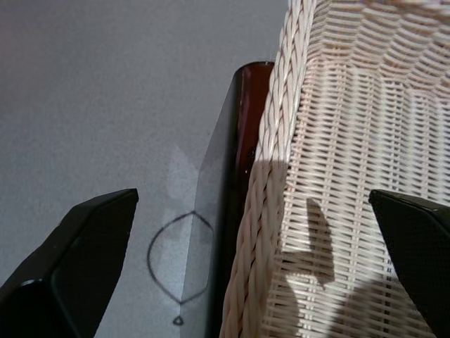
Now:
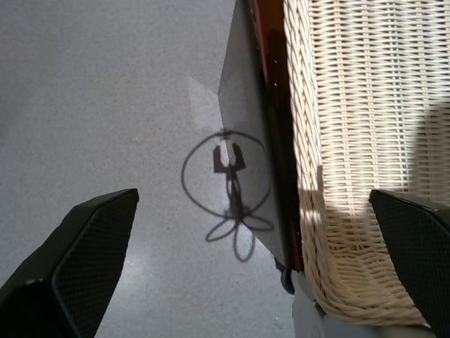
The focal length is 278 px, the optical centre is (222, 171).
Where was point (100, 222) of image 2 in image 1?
on the gripper
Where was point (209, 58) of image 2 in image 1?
[203, 134]
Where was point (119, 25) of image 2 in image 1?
[126, 77]
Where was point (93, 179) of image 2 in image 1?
[31, 220]
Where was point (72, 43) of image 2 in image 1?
[74, 77]
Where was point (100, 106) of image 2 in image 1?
[75, 145]
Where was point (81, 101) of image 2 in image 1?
[57, 134]
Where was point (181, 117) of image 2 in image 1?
[153, 183]
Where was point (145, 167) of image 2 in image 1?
hidden
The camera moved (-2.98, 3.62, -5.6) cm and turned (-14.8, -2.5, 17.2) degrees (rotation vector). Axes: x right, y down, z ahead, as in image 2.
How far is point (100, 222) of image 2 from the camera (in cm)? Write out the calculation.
In image 1: it moves with the camera, so can't triangulate
Depth by eye ≈ 8.2 cm
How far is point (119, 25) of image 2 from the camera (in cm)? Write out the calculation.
In image 1: (126, 77)
Lens distortion: small
Corrected for the turn = (126, 77) rotated by (14.8, 2.5, -17.2) degrees = (92, 27)
Parallax in x = 92 − 119 = -27 px
Pixels from centre = 92 − 222 = -130 px
Depth = (focal length × move right − pixels from centre × move ahead) ÷ parallax = (278 × (-2.98) − (-130) × (-5.6)) ÷ (-27) = (-828.44 − 728) ÷ (-27) = -1556.44 ÷ (-27) = 57.6 cm
